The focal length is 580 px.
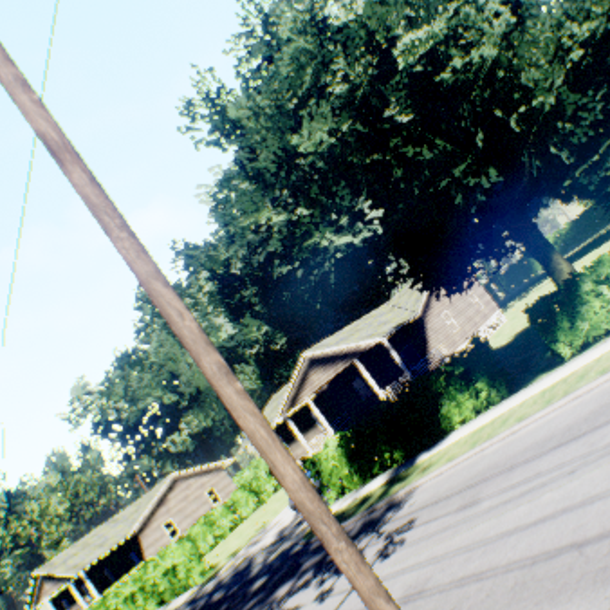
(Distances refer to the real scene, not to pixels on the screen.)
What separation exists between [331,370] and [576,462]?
2624cm

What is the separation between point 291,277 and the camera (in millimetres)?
60792

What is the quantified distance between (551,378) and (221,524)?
34.9m

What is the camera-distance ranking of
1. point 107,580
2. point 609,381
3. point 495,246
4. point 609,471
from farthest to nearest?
point 107,580 > point 495,246 > point 609,381 > point 609,471

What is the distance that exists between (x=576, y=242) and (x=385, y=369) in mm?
42317

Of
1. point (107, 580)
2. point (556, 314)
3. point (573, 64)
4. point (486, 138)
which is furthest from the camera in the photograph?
point (107, 580)

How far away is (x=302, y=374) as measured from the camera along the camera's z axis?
123 ft

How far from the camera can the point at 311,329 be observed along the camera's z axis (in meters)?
65.9

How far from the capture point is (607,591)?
6.27m

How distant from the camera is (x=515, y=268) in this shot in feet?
242

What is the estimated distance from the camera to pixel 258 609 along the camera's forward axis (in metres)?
17.6

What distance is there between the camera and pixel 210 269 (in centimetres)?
6073

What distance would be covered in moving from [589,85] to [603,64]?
0.64m

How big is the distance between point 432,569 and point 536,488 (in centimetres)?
242

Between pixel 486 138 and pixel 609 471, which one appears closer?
pixel 609 471

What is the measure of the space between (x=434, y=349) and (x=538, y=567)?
28199 millimetres

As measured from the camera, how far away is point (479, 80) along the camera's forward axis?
1342cm

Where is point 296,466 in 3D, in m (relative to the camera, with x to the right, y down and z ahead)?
(-0.03, 1.30, 4.89)

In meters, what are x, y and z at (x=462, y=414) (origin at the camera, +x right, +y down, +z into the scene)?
(5.52, 3.73, 19.55)

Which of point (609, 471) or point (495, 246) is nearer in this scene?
point (609, 471)

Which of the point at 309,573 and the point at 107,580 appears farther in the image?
the point at 107,580

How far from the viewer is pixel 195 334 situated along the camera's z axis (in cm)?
505

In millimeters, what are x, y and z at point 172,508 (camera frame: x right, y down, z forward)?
(-11199, 17798, 55335)
